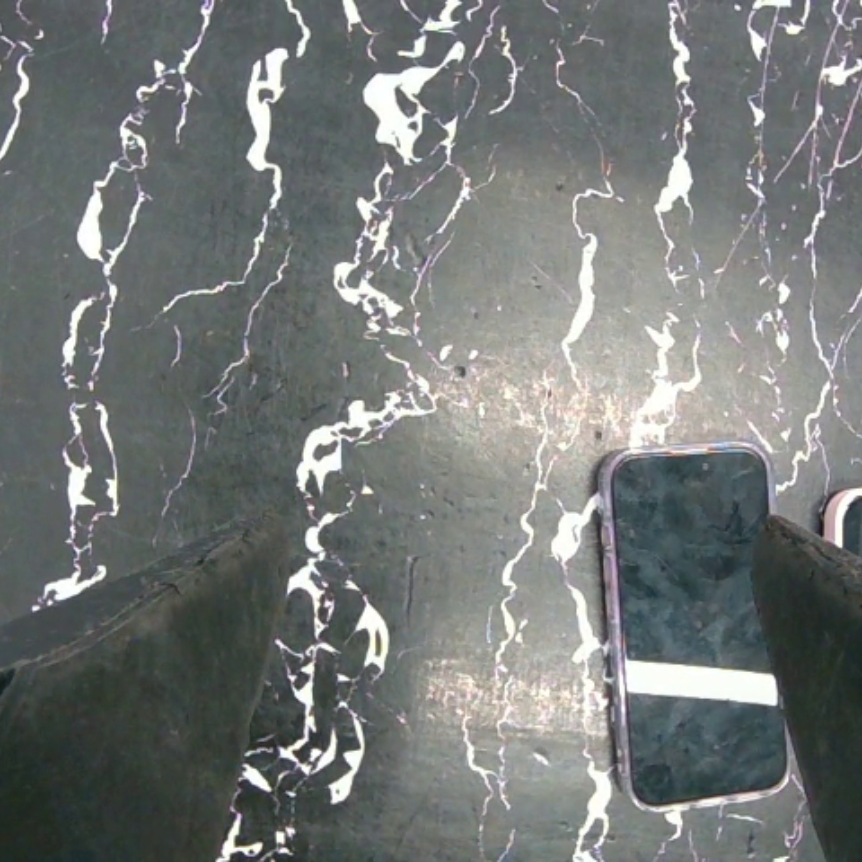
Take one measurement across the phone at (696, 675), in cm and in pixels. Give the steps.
Physical size ≈ 15.0 cm
Opposite edges: (681, 445), (705, 804)
Size in pixels = sqrt((705 - 681)^2 + (804 - 445)^2) = 360 px
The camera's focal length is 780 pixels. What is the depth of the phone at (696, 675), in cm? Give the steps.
Depth = focal length * physical size / size in pixels = 780 * 15.0 / 360 = 32.5 cm
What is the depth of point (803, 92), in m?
0.357
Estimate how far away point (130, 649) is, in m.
0.091
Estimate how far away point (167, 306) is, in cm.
30.5
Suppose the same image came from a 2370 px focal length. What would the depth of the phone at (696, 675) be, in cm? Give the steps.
Depth = focal length * physical size / size in pixels = 2370 * 15.0 / 360 = 98.8 cm
